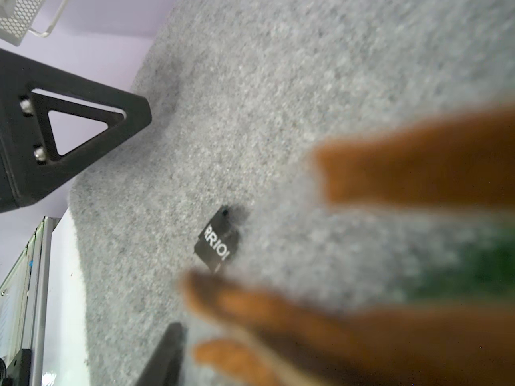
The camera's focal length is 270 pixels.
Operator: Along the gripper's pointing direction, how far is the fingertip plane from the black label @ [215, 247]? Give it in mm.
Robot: Approximately 41 millimetres.
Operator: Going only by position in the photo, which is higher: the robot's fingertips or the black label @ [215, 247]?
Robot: The black label @ [215, 247].
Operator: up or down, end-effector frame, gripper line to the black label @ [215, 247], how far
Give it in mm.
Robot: Up: 4 millimetres.
